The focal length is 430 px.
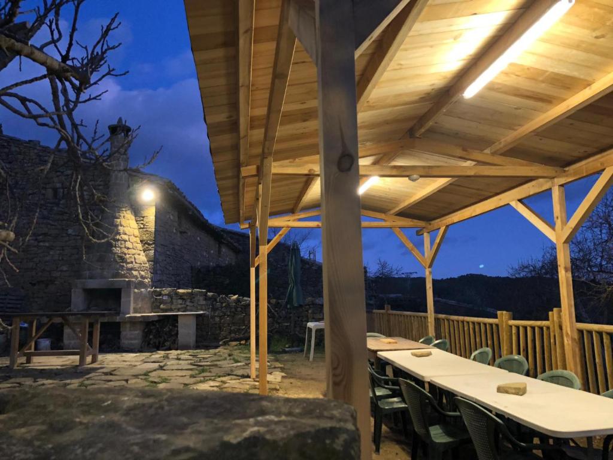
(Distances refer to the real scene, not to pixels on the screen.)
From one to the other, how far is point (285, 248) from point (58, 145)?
14983 mm

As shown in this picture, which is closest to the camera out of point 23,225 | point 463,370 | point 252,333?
point 463,370

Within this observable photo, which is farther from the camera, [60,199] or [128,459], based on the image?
[60,199]

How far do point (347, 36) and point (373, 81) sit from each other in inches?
62.5

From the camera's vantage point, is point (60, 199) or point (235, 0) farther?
point (60, 199)

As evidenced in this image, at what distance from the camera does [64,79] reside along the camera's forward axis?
12.5 ft

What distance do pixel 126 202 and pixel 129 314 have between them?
3161mm

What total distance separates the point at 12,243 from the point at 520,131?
1206 cm

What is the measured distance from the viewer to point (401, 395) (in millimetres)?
4148

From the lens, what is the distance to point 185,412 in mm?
1017

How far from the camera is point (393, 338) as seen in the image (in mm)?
6609

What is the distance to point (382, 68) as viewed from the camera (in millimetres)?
2852

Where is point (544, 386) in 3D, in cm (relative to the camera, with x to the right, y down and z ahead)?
(174, 114, 313)

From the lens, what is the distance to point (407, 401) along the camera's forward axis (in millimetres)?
3238

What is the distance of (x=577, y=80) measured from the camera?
3.25m

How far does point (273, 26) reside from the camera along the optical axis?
7.30 ft

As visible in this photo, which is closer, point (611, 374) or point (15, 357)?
point (611, 374)

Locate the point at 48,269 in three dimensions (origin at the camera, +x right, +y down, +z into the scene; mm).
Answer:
(-7054, 1073, 11703)

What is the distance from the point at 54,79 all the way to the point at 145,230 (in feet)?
28.9

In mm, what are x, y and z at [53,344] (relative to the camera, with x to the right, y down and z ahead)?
(-6340, 2874, 10719)

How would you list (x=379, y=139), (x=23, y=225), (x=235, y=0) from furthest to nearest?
(x=23, y=225), (x=379, y=139), (x=235, y=0)

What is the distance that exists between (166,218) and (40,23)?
1012 cm

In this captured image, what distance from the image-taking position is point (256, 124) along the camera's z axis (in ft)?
12.0
